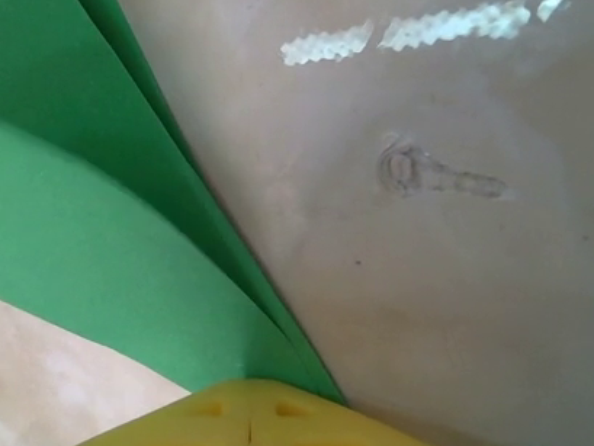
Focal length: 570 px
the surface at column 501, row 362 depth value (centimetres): 7.0
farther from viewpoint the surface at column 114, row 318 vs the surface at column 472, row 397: surface at column 114, row 318
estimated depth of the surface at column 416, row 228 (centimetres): 6.9
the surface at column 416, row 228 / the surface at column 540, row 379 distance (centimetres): 2.2
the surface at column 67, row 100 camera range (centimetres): 8.6
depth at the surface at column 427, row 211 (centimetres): 6.8
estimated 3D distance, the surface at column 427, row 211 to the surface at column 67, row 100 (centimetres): 5.7
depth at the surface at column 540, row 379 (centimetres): 6.9
